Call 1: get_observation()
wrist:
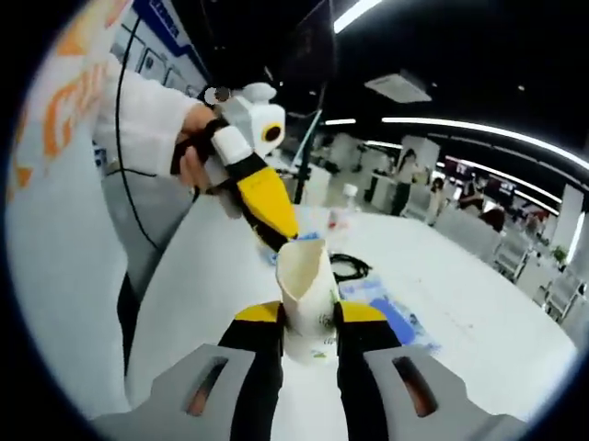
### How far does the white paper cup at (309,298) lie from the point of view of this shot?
0.09 m

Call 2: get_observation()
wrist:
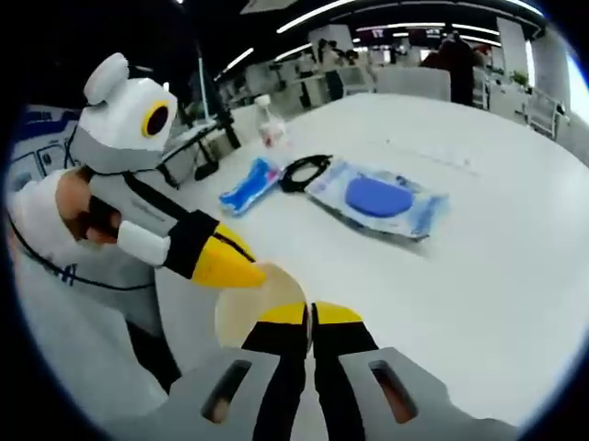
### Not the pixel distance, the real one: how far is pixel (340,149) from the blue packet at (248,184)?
0.23 m

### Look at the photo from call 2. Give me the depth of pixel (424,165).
0.31 m

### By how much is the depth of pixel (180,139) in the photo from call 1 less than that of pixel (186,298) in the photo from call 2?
0.08 m

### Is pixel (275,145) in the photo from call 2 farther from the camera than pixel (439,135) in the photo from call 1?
nope

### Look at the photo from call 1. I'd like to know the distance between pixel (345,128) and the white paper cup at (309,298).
5.25 m

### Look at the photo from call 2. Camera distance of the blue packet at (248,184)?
0.40 m

